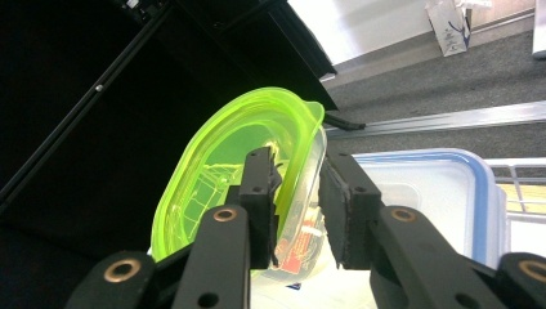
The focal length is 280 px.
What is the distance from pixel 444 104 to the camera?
4.014 ft

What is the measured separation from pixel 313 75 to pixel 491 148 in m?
0.764

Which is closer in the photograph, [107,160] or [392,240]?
[392,240]

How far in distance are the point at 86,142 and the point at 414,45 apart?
160.8 centimetres

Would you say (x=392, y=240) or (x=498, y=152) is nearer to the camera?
(x=392, y=240)

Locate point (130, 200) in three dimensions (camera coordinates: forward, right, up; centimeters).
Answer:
(113.2, -57.5, -18.7)

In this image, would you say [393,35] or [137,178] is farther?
[393,35]

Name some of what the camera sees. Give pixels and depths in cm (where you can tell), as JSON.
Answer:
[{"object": "blue-rimmed lid", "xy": [425, 187], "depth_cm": 14.2}, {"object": "lime-green lid", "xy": [219, 168]}]

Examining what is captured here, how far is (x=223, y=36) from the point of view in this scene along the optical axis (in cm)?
125.8

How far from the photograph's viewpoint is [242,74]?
1.355 metres

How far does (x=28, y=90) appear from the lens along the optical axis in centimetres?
89.9

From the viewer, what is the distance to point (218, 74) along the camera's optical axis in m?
1.294

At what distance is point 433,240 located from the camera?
6.2cm

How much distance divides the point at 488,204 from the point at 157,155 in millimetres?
1225

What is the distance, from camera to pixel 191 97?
127.5 centimetres

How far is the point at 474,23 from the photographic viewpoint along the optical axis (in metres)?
1.312

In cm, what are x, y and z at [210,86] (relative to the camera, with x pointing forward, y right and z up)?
(128.0, -28.3, 30.8)

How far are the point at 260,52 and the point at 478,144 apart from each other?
37.88 inches
